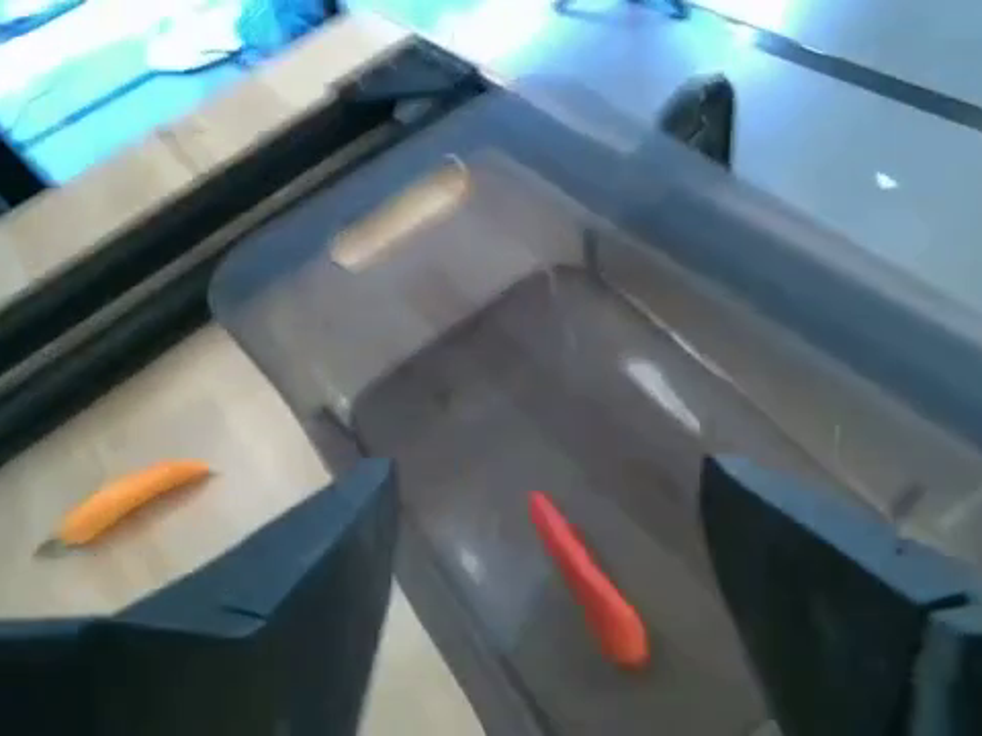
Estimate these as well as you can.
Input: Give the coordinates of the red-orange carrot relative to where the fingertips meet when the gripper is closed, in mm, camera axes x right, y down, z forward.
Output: (16, 48, 98)
